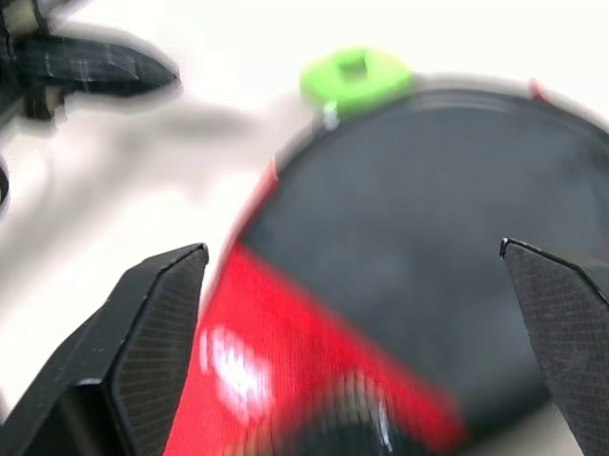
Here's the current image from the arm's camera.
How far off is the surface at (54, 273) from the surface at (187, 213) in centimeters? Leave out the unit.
9.3
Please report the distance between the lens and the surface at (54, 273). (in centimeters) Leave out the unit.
28.4
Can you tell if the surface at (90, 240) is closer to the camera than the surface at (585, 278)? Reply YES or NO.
NO.
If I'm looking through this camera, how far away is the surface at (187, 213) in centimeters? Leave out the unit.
28.0
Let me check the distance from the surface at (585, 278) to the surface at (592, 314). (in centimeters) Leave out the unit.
0.6
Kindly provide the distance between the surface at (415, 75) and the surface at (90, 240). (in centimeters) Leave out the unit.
23.8
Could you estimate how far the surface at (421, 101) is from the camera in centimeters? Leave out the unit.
26.0
